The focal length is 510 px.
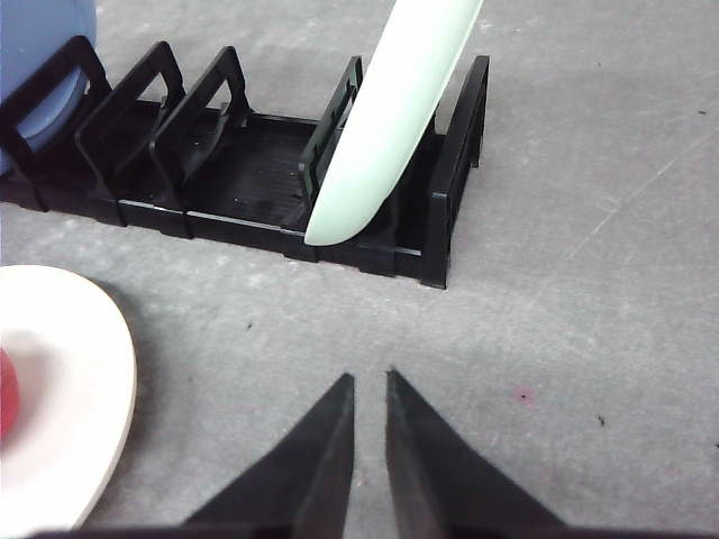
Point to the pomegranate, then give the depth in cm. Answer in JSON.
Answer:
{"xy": [5, 396], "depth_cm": 25.1}

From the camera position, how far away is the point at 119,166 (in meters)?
0.349

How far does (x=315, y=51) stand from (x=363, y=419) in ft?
1.149

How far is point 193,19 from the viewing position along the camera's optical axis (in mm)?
527

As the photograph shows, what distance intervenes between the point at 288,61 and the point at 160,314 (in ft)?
0.888

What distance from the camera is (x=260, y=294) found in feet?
1.033

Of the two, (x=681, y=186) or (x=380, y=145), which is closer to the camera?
(x=380, y=145)

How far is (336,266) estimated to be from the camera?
0.322 meters

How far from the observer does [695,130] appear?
0.359 meters

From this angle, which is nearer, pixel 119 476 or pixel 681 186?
pixel 119 476

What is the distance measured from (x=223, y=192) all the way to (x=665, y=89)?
1.117 feet

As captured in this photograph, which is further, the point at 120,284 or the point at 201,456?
the point at 120,284

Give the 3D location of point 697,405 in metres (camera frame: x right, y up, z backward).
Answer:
(0.160, -0.067, -0.249)

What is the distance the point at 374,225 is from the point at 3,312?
0.807 ft

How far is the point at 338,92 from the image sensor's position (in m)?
0.309

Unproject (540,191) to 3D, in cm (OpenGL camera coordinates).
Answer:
(11.5, 5.1, -34.1)

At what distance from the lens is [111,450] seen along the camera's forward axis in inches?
9.65

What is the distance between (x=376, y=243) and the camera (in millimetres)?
296
